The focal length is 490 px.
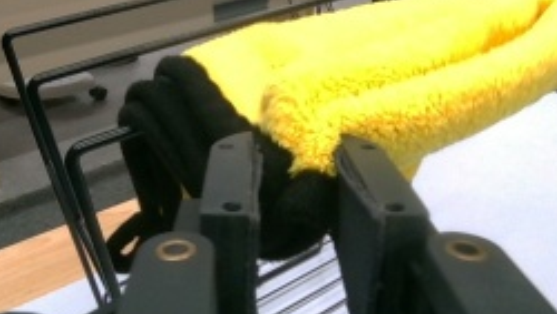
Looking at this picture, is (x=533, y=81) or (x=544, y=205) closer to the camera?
(x=533, y=81)

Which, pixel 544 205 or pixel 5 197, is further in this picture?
pixel 5 197

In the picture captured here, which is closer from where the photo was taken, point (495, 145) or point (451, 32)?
point (451, 32)

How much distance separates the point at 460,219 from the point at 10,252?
451 millimetres

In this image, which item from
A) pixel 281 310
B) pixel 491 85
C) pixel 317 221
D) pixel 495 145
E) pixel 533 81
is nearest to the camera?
pixel 317 221

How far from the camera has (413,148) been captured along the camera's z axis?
0.117 meters

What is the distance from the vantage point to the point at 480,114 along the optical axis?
0.124 metres

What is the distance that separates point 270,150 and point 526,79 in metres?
0.081

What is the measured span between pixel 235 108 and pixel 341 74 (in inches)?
1.25

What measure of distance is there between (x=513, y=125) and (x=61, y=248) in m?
0.560

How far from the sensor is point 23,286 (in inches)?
17.04

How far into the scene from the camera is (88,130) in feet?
5.398

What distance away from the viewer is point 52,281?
1.439 feet

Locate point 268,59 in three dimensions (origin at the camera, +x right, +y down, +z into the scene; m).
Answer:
(-0.003, -0.030, 0.145)

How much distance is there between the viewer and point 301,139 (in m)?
0.103

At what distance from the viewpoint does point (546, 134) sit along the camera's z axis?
2.051 feet

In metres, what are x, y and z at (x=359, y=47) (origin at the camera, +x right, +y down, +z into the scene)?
(0.022, -0.029, 0.132)

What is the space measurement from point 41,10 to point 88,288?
1.081m

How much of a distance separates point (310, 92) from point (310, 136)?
1.2 cm

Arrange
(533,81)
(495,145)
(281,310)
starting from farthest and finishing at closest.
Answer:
(495,145) → (281,310) → (533,81)

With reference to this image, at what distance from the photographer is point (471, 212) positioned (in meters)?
0.507

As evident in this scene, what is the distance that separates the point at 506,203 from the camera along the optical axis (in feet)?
1.703

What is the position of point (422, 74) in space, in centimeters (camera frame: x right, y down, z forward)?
(3.7, -2.1, 12.6)
